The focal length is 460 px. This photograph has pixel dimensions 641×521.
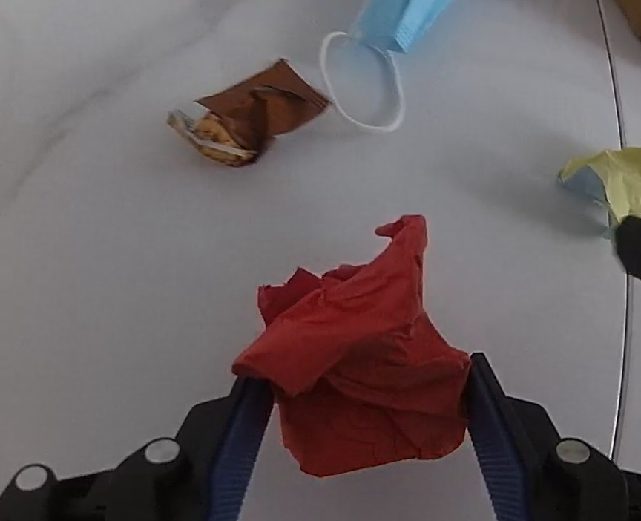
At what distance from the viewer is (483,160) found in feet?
0.612

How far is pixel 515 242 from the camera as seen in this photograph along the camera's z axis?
0.174 metres

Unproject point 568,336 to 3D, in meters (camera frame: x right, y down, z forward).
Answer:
(0.097, 0.030, 0.159)

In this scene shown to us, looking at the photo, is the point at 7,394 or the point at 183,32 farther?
the point at 183,32

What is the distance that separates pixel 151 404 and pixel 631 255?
0.174 meters

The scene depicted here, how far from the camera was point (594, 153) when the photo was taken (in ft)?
0.603

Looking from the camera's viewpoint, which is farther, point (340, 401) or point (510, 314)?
point (510, 314)

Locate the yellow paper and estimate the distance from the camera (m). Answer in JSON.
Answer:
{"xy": [626, 182], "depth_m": 0.151}

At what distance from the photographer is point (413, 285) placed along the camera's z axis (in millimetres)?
100

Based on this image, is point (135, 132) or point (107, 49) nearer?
point (135, 132)

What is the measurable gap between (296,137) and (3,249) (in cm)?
16.1

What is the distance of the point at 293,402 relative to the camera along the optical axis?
109 mm

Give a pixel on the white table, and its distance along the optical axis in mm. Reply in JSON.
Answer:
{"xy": [61, 293], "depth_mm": 183}

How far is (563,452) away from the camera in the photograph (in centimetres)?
7.0

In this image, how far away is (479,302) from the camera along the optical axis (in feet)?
0.548

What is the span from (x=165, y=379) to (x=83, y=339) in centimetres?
4.4

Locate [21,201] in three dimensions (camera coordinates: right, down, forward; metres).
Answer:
(-0.159, -0.030, 0.203)

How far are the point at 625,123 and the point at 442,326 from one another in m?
0.147

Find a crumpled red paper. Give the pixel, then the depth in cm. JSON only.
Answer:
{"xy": [365, 337], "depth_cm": 9.8}

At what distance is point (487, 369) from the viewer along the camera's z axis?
0.337ft
